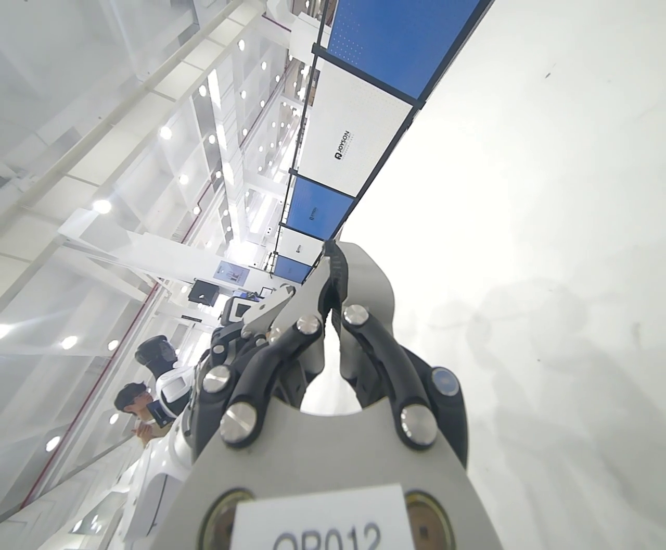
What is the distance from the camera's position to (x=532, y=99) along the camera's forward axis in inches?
6.56

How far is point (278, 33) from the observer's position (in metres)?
4.698

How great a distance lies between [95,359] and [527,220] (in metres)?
6.328

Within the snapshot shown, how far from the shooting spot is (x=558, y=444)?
0.093 metres

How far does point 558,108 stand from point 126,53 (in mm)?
5537

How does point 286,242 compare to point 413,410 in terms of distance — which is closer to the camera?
point 413,410

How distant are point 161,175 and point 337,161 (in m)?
3.635

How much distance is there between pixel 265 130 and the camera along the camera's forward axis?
571.2cm

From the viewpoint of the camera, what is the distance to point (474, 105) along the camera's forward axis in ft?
0.792

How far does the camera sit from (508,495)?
10.2cm

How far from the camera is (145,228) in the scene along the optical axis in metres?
4.142

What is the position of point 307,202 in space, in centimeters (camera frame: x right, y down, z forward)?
(-54.6, -73.2, 302.8)

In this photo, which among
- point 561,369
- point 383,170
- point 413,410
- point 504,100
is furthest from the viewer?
point 383,170

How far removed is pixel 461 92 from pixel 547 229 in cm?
24.4

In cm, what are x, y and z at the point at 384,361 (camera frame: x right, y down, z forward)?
(1.1, 3.3, 7.4)

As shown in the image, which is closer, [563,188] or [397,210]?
[563,188]

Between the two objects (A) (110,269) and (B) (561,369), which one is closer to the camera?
(B) (561,369)

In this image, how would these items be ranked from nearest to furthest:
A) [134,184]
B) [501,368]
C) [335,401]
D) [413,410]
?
[413,410] < [501,368] < [335,401] < [134,184]

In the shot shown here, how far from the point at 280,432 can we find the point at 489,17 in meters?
0.438

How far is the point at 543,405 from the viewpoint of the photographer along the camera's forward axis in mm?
102

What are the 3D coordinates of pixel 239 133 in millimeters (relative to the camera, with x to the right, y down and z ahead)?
(-2387, -2735, 5040)

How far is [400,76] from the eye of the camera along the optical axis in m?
1.864

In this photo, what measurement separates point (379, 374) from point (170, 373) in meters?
1.599
